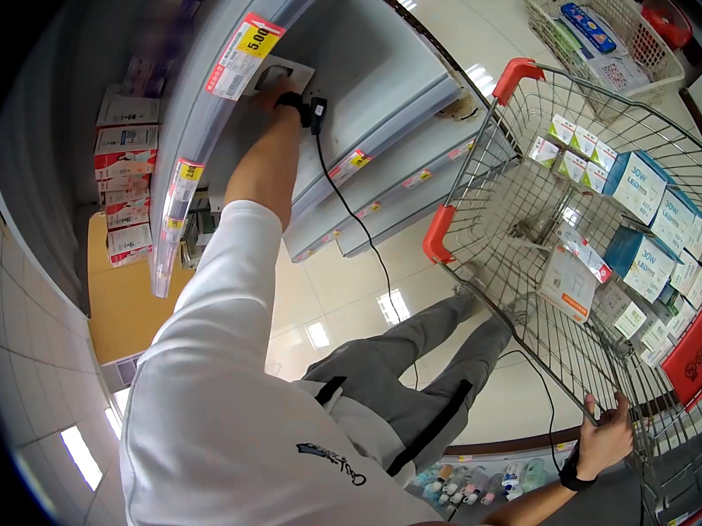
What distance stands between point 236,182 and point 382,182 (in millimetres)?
573

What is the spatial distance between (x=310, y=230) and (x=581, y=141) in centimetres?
93.2

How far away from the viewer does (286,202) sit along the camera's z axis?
30.3 cm

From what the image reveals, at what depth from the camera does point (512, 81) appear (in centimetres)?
27.3

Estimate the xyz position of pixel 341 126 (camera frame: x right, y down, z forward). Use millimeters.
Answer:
(-25, -257, 465)

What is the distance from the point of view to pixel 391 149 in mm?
707

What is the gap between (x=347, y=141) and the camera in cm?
45.6

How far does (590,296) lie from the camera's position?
1.346 ft

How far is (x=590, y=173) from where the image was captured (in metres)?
0.34

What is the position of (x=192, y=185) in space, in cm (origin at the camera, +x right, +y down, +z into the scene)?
(-22.6, -10.6, 32.0)

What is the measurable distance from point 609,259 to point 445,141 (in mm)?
507

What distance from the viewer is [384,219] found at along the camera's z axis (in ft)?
3.82

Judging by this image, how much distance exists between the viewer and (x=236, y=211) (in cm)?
24.1

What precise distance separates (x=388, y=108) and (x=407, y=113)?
33mm

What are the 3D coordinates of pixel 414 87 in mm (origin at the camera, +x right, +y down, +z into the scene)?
(91, -276, 350)

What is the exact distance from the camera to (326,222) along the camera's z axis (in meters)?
0.99
